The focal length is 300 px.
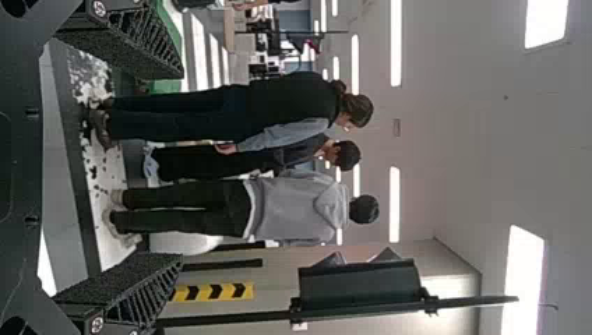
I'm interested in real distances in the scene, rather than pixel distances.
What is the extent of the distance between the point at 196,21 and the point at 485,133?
3669 mm

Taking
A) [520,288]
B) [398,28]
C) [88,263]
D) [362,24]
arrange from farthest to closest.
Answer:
1. [362,24]
2. [398,28]
3. [520,288]
4. [88,263]

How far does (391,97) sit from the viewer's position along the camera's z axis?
14.394 ft

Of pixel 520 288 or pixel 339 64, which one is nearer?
pixel 520 288

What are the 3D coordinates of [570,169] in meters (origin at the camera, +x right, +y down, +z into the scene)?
(1.530, 0.019, 1.675)

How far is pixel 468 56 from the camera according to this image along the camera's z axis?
2.55 metres

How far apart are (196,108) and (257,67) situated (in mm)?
6739

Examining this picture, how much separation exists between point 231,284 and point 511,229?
2160 mm

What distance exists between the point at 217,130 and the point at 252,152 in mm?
505

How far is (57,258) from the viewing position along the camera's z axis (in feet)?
4.75

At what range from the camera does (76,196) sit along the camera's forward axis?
1.60 meters

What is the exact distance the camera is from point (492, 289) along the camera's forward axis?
240.0cm

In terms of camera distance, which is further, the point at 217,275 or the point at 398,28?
the point at 398,28

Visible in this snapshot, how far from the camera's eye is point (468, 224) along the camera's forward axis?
2.68 meters

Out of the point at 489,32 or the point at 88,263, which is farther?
the point at 489,32

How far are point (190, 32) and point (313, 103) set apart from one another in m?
2.78

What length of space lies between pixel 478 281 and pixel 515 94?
1557 mm

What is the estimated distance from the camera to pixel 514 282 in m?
2.13

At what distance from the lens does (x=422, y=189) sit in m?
3.55

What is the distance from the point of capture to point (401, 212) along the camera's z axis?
4.18 meters

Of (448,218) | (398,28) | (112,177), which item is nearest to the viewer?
(112,177)

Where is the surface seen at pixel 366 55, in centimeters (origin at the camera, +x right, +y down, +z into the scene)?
(125.8, -199.0, 540.5)

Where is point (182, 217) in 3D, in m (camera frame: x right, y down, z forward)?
(-0.711, 0.318, 1.886)
